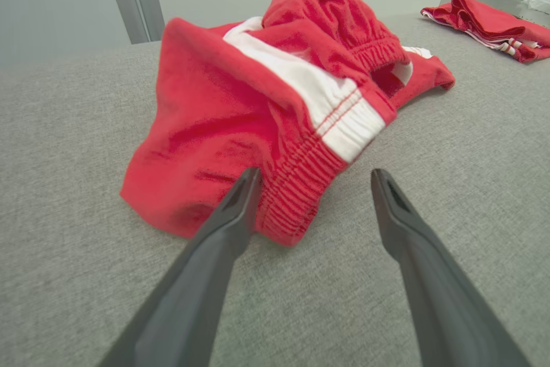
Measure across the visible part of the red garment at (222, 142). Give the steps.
True size ≈ 15.6 cm
Endpoints: (146, 220), (362, 1)
Size in pixels = sqrt((362 - 146)^2 + (220 - 1)^2) = 308 px
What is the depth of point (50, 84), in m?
0.20
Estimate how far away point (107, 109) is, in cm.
18.0
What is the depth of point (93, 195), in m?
0.13
